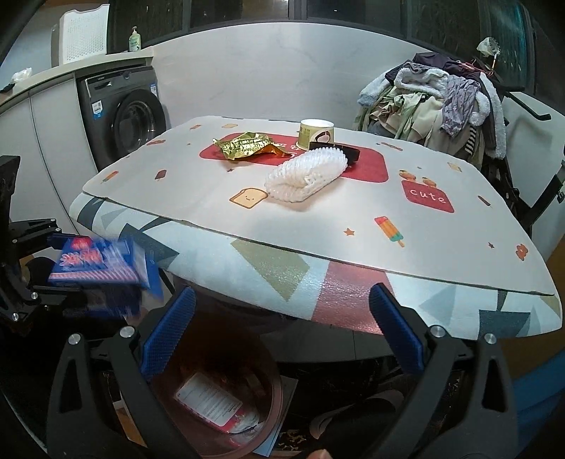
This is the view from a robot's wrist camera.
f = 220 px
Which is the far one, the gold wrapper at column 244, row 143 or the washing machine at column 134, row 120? The washing machine
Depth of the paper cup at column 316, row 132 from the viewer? 16.0in
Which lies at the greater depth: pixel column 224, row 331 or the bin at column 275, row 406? Pixel column 224, row 331
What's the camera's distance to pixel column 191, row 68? 39.3in
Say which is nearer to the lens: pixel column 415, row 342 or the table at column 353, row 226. Pixel column 415, row 342
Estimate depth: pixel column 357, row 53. 35.5in
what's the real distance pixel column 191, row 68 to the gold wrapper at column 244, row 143 44.3in
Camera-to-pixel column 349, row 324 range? 6.6in
